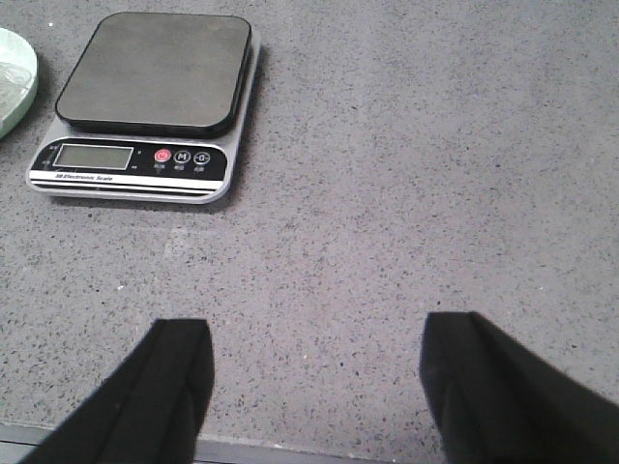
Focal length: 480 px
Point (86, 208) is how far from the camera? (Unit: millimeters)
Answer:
353 millimeters
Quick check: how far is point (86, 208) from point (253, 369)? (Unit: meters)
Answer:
0.178 meters
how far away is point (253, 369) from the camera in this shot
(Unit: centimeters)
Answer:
28.3 centimeters
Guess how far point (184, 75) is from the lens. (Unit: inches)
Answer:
15.1 inches
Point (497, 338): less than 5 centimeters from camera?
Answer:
No
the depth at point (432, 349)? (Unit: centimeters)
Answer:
10.1 centimeters
